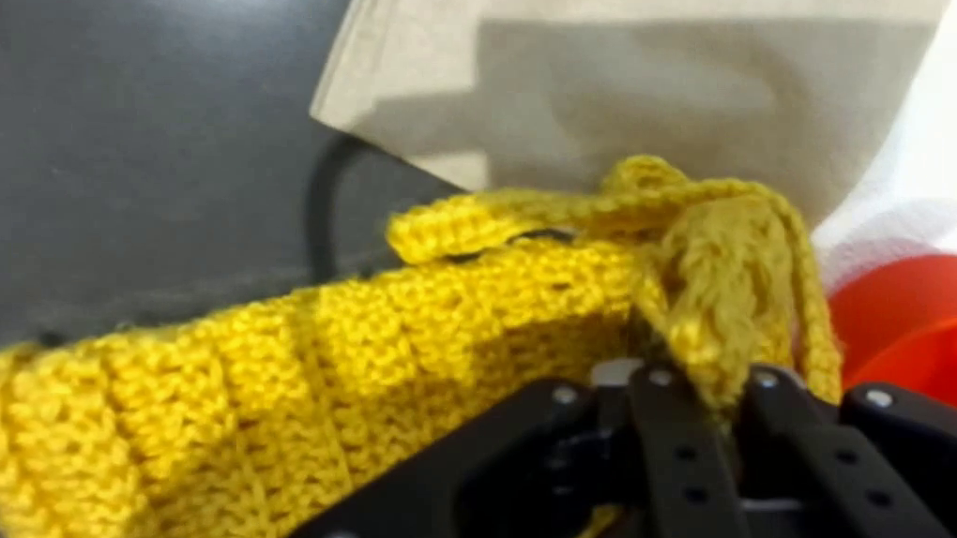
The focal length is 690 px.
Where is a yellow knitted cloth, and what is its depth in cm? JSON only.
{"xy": [158, 442], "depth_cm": 14.9}
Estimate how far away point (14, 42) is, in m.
0.165
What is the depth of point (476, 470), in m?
0.100
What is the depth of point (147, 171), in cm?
17.9
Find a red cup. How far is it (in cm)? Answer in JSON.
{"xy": [946, 309], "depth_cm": 19.2}
